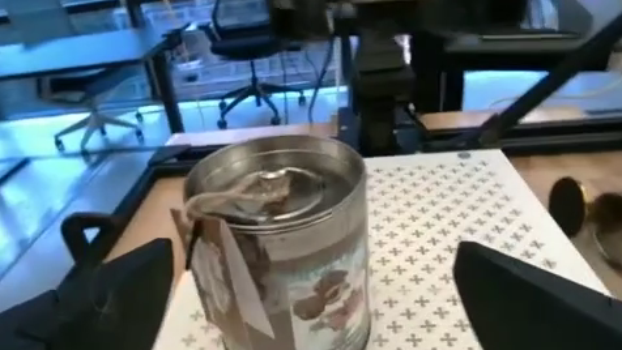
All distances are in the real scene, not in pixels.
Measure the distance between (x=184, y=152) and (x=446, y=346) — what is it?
608 mm

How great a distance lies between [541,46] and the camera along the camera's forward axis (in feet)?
2.835

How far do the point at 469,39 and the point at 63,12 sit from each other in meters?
2.978

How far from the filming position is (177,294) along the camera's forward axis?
0.797 ft

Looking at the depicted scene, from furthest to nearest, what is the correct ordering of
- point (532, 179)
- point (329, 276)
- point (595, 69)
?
point (595, 69)
point (532, 179)
point (329, 276)

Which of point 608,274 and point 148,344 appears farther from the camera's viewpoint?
point 608,274

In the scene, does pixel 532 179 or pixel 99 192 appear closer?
pixel 532 179

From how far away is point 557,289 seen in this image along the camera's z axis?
8.1cm

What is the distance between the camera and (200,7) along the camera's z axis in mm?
3223

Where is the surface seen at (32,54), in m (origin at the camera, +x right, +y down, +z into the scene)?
(-1.488, -0.647, 2.128)

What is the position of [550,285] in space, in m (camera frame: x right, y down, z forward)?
(0.044, 0.021, 0.082)

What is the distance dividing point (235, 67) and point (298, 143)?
10.585 ft

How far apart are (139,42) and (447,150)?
1.852 m

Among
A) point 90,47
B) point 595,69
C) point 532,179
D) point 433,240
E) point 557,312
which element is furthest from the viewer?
point 90,47

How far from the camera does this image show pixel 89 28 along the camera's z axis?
3.188 m

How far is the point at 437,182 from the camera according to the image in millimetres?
323

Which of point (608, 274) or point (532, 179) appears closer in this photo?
point (608, 274)

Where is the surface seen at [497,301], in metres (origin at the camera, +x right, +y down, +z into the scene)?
(0.039, 0.027, 0.092)

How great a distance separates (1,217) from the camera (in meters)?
2.264

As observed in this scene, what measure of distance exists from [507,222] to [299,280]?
0.176m

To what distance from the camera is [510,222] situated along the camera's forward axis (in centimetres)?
27.7

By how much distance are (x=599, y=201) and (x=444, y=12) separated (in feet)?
0.885

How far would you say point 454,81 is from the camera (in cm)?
101.7
